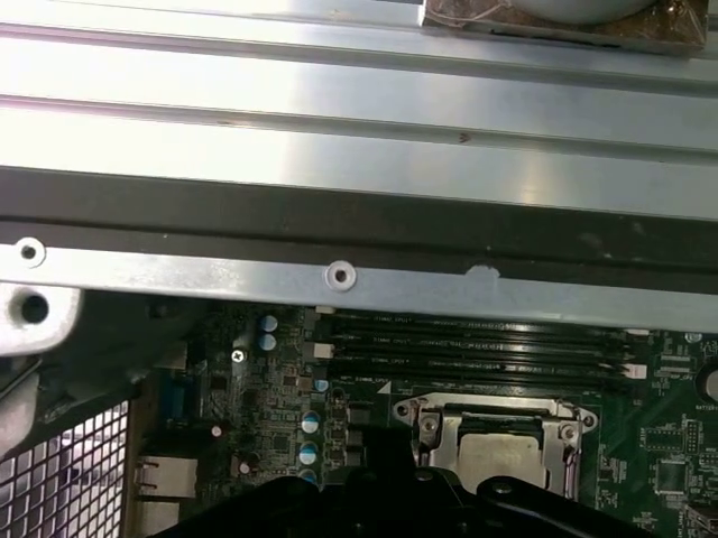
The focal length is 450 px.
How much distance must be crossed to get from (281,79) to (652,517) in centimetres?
30.1

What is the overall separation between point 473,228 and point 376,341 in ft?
0.501

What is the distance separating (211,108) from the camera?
24.5cm

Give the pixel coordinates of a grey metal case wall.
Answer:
(338, 191)

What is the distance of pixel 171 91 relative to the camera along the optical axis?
0.800 feet

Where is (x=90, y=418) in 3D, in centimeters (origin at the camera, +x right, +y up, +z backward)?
(-9.3, -5.0, -15.3)

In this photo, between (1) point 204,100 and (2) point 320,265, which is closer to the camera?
(2) point 320,265

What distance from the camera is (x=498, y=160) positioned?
0.251 meters

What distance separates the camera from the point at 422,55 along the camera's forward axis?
0.250 meters

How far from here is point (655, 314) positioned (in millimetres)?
73

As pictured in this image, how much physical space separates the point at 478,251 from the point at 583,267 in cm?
1.8

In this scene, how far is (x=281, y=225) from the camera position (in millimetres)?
70

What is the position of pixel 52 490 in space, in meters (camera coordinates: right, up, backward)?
(-0.092, -0.066, -0.134)

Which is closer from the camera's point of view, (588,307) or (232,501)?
(588,307)

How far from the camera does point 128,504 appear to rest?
0.597 ft

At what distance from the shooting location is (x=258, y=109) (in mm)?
246

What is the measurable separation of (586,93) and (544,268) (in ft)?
0.758
